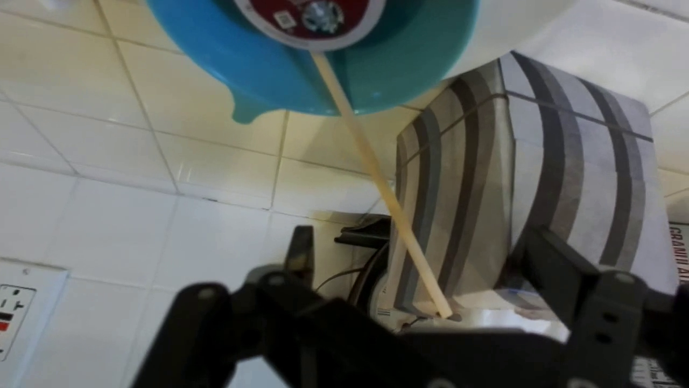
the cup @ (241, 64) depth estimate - 15 centimeters
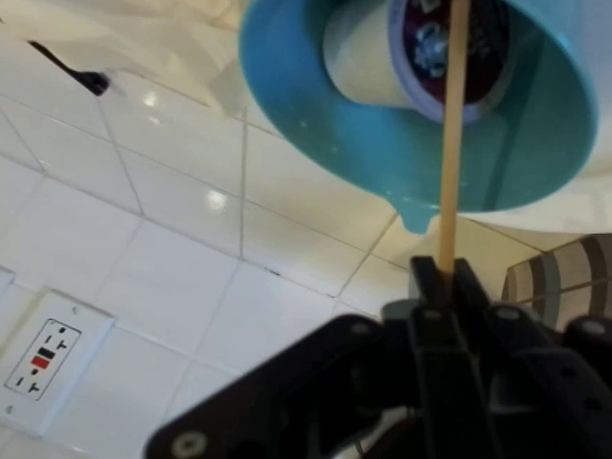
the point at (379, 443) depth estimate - 9 centimeters
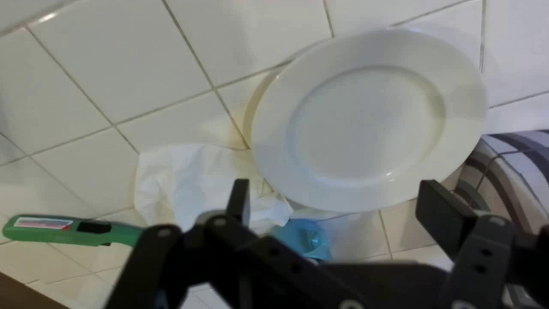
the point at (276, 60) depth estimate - 26 centimeters
